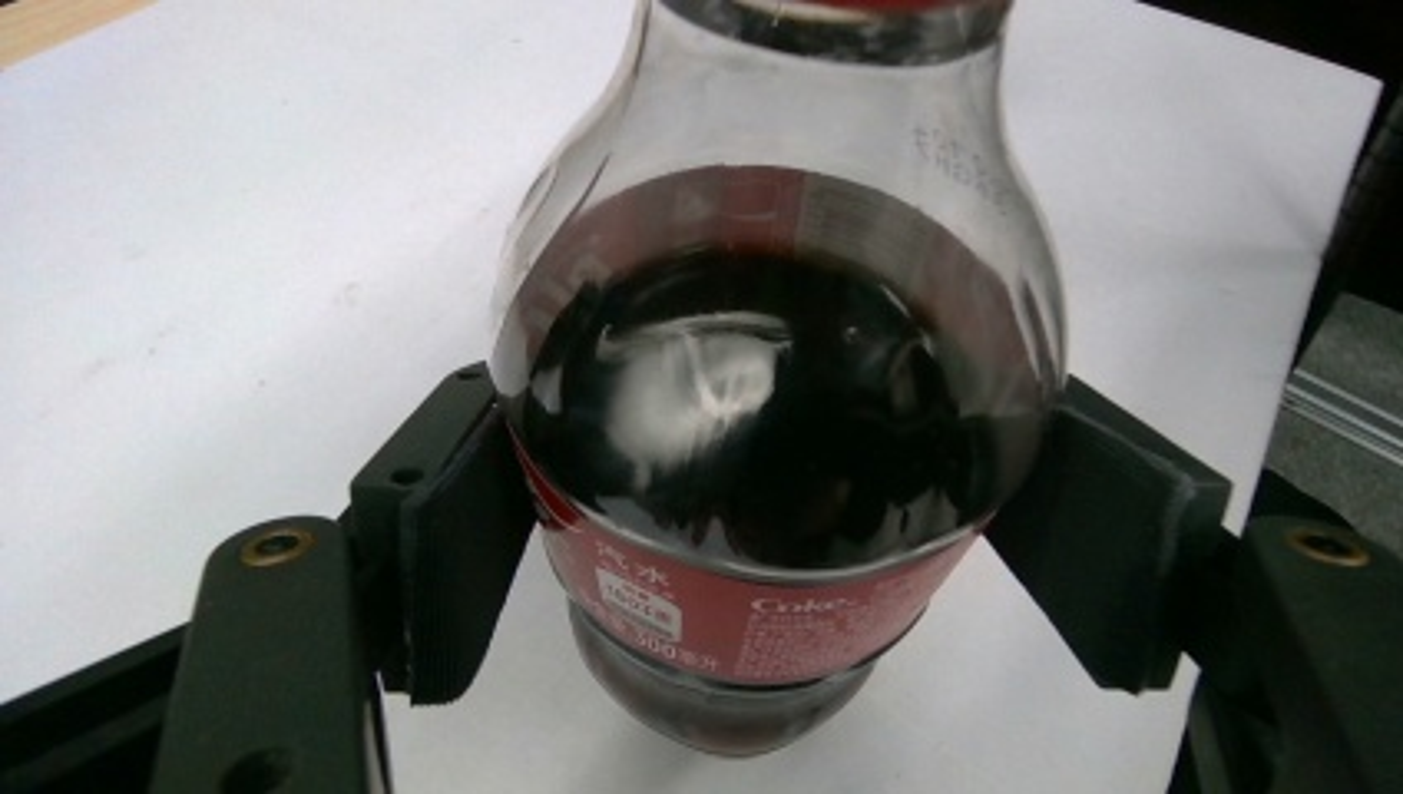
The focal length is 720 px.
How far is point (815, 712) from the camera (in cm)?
12.3
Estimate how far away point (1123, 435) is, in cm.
8.3
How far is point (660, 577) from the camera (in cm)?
7.6
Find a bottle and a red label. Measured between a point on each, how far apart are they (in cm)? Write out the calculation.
Bottle: pixel (775, 355), depth ≈ 6.8 cm
Red label: pixel (739, 630), depth ≈ 8.0 cm
Difference in the image plane ≈ 3.0 cm
Depth difference = 8.0 − 6.8 = 1.2 cm
Total distance = √(difference in the image plane² + depth difference²) = √(3.0² + 1.2²) = 3.2 cm
